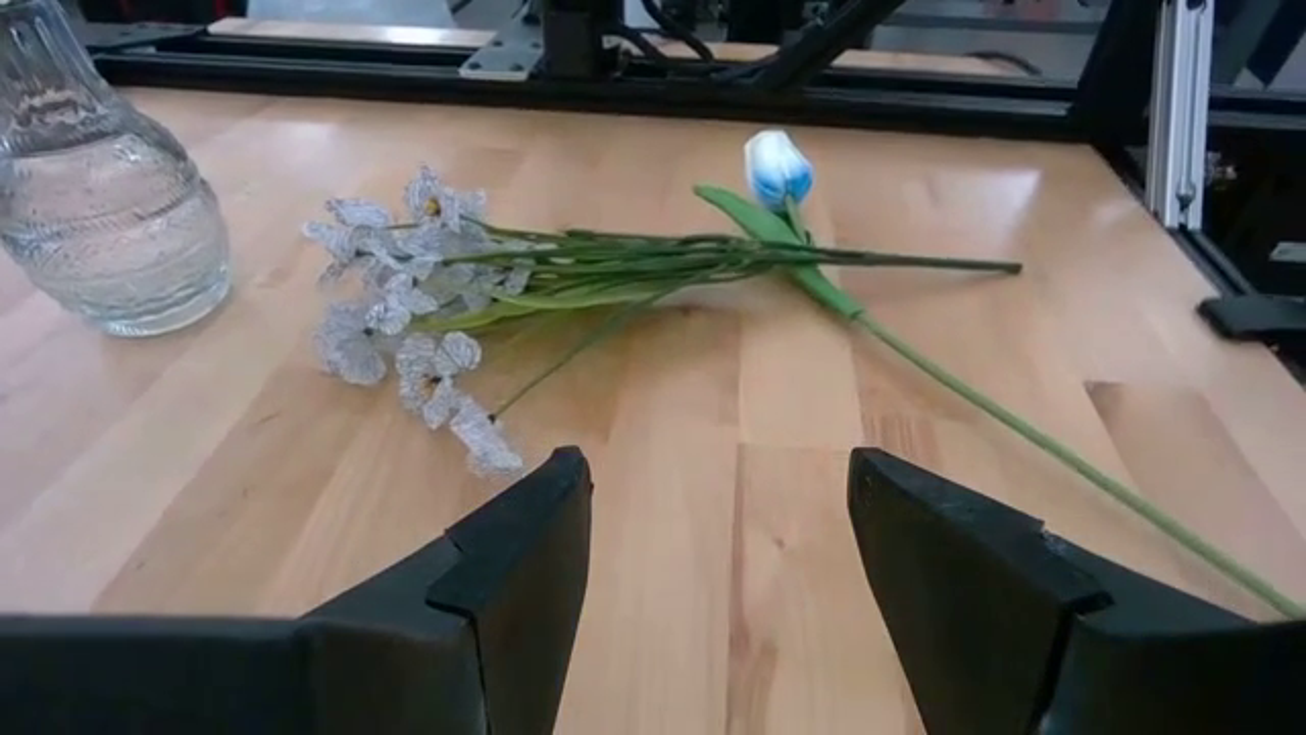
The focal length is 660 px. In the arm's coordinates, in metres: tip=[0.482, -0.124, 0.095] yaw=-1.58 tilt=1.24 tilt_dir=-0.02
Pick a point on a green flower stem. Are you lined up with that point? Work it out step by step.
Green flower stem: at (809, 276)
Where the gripper would land if lowered straight down: below the picture
Gap right in the picture ≈ 0.063 m
Gap up in the picture ≈ 0.199 m
Picture right, in the arm's axes = (cos(yaw), sin(yaw)) = (cos(-1.58), sin(-1.58)) = (-0.009, -1.000)
Picture up, in the arm's axes = (-sin(yaw), cos(yaw)) = (1.000, -0.009)
Move = gap right · picture right + gap up · picture up = 0.063 · (-0.009, -1.000) + 0.199 · (1.000, -0.009) = (0.198, -0.065) m
Goal = tip + move = (0.482, -0.124) + (0.198, -0.065) = (0.680, -0.189) m
Length of the move = √(0.198² + (-0.065)²) = 0.208 m
Lined up (within 0.02 m)? 0.208 ≥ 0.02, so no
